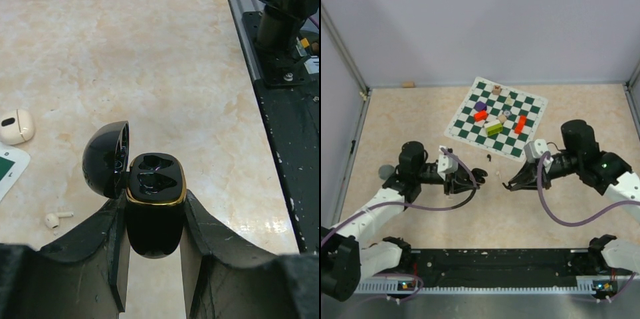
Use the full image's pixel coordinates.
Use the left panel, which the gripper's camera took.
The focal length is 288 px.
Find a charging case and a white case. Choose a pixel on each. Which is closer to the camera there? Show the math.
Charging case: pixel (155, 220), depth ≈ 9.8 cm
White case: pixel (16, 127), depth ≈ 37.9 cm
Compare the depths: 9.8 < 37.9
Closer: charging case
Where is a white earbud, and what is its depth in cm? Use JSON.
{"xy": [56, 218], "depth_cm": 32.3}
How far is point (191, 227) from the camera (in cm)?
9.4
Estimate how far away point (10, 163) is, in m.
0.373
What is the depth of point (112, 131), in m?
0.121
